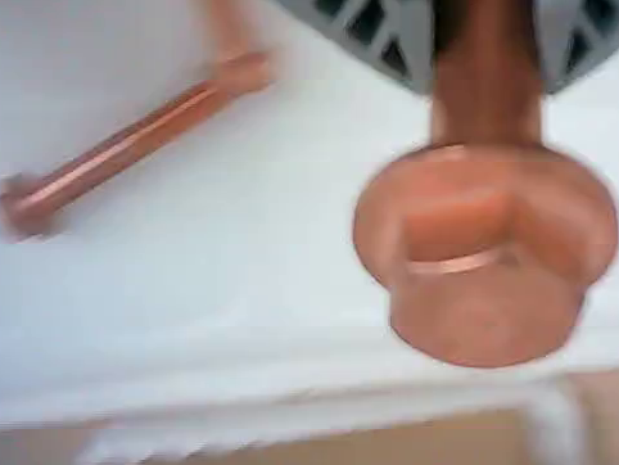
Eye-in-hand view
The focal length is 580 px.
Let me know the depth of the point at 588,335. 313 mm
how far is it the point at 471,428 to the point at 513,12 258 mm
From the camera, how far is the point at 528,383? 310 mm
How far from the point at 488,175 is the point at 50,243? 282 mm
